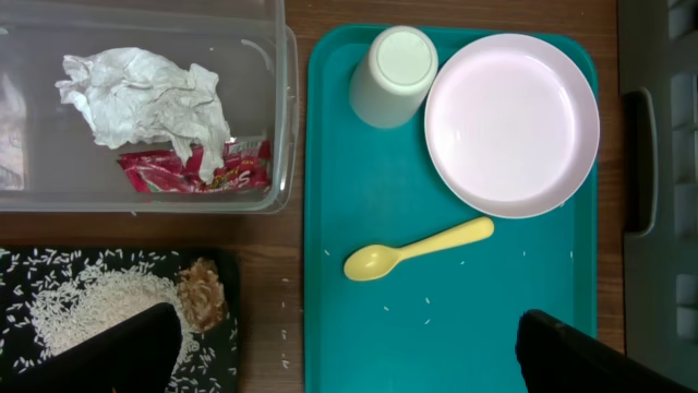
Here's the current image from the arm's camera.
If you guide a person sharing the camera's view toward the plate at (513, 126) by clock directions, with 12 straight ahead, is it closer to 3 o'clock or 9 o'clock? 3 o'clock
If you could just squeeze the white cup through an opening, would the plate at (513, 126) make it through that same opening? No
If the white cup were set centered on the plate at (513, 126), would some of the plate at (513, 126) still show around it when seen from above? Yes
